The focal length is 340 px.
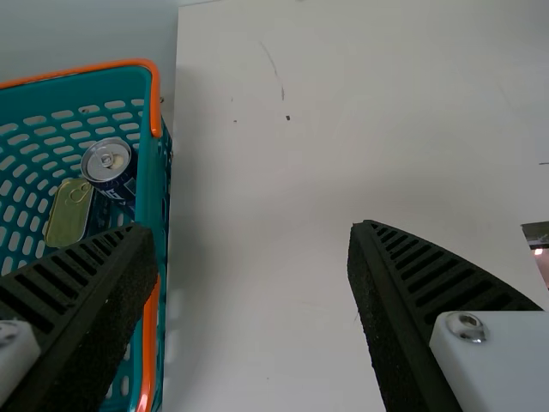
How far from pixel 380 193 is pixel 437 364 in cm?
26.0

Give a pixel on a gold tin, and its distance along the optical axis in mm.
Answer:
(69, 214), 450 mm

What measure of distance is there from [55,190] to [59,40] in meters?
0.225

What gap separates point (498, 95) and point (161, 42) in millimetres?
462

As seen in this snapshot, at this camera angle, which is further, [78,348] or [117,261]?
[117,261]

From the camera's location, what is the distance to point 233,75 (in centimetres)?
40.0

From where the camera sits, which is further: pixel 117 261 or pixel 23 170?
pixel 23 170

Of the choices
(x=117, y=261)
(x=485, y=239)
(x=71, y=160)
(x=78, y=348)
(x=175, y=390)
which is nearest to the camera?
(x=78, y=348)

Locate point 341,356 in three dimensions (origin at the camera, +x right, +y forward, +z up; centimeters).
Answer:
(5.2, 25.8, -12.1)

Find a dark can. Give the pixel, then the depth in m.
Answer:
[109,162], 0.348 m

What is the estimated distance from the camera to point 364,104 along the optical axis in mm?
362

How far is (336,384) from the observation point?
9.84 inches

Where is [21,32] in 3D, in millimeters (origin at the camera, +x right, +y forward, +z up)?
(-367, 480, 244)

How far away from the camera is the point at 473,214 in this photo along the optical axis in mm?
297

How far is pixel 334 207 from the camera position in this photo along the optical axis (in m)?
0.313

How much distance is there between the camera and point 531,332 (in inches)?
2.56

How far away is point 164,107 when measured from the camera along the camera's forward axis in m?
0.439

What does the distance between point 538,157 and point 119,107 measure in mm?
458

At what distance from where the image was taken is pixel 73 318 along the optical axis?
0.075m
